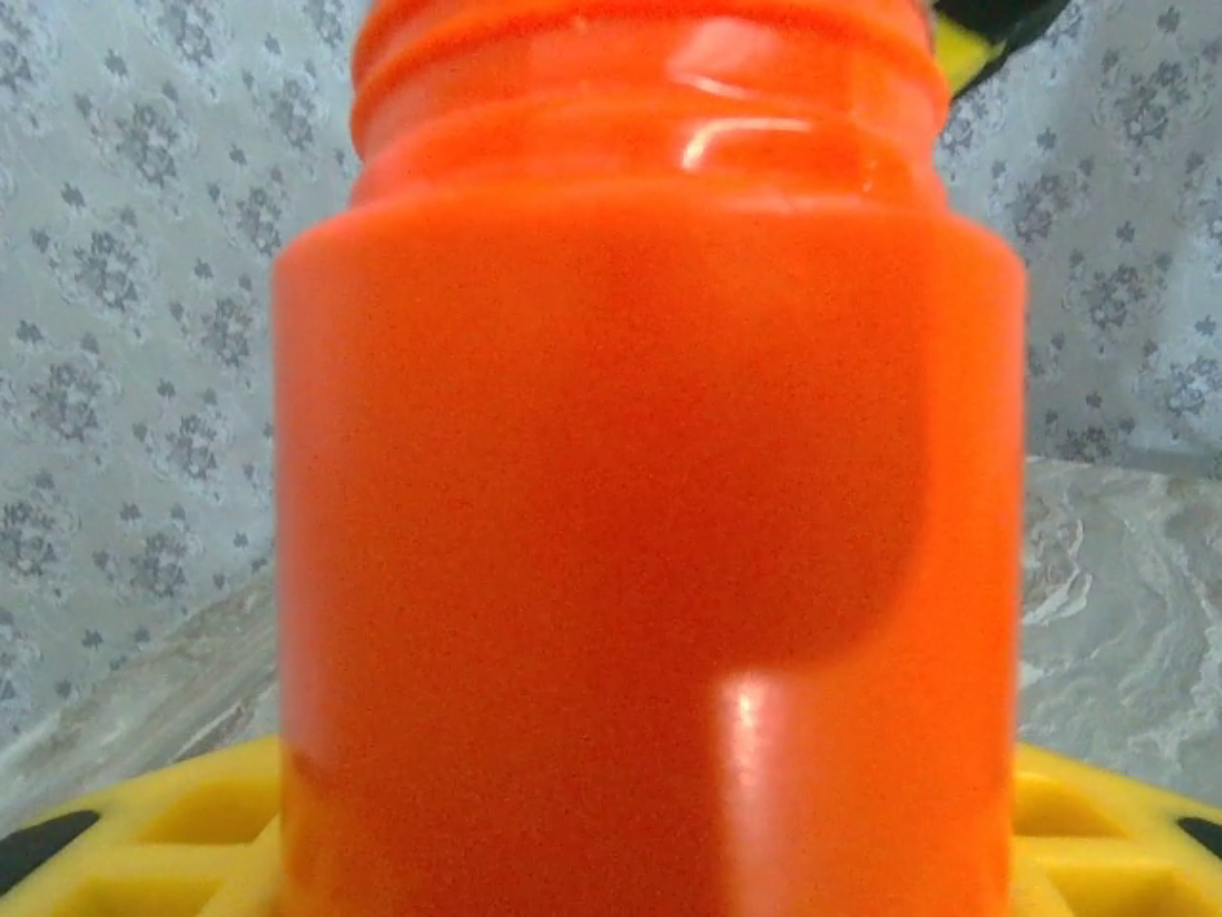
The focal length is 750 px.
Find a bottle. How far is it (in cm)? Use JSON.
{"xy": [640, 440], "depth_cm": 4.3}
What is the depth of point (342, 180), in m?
0.615
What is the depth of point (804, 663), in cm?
4.4
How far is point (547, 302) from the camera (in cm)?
4.2
